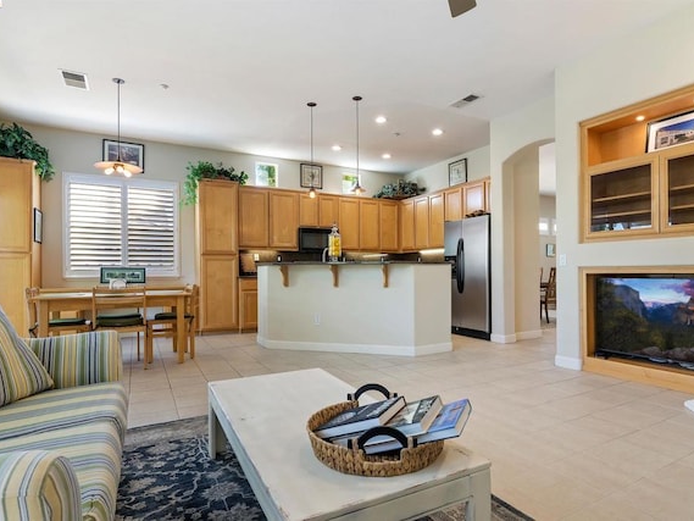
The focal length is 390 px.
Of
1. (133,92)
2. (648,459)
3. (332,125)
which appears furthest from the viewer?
(332,125)

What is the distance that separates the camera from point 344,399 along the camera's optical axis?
172 cm

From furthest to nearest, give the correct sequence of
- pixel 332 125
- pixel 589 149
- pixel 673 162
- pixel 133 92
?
pixel 332 125
pixel 133 92
pixel 589 149
pixel 673 162

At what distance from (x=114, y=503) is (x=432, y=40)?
3829mm

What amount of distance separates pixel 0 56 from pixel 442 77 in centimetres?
429

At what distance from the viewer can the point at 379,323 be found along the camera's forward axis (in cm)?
467

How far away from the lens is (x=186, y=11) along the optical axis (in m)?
3.12

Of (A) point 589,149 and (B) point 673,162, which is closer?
(B) point 673,162

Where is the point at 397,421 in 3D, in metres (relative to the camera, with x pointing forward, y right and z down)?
(1.17, 0.15, 0.48)

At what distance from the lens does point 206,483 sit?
1.81 meters

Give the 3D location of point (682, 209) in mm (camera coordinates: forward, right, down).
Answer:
(3180, 2788, -425)

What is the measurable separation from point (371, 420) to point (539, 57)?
13.2ft

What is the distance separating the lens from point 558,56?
12.3 feet

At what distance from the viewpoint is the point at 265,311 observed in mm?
5140

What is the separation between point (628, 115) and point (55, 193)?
7.10 metres

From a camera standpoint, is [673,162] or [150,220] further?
[150,220]

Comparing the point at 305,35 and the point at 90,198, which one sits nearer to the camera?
the point at 305,35

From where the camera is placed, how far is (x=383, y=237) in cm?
786

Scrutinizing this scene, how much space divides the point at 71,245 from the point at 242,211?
2.46 metres

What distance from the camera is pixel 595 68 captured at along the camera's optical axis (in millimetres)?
3638

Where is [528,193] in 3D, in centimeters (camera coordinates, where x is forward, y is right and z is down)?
(553, 260, -96)

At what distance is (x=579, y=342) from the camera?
3.78 m

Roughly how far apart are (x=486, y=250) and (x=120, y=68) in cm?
485
